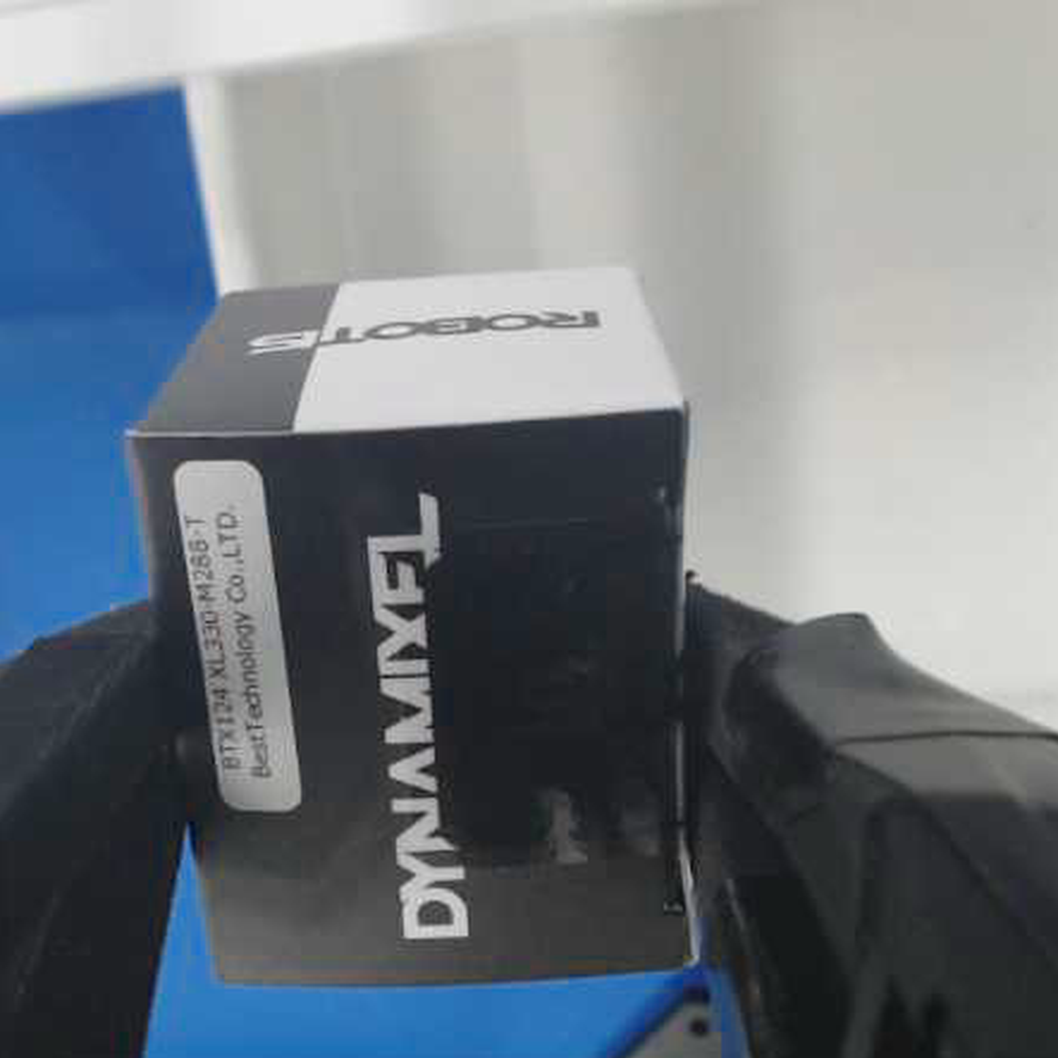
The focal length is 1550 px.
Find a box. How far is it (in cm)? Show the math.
Location: (411, 483)
Opposite edges: (161, 647), (678, 616)
Apparent span = sqrt((678 - 161)^2 + (647 - 616)^2) = 518 px
True span: about 4.6 cm
Distance from the camera = focal length * true span / apparent span = 1550 * 4.6 / 518 = 13.8 cm
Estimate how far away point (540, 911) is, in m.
0.151
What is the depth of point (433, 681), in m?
0.140
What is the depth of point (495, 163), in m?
0.352
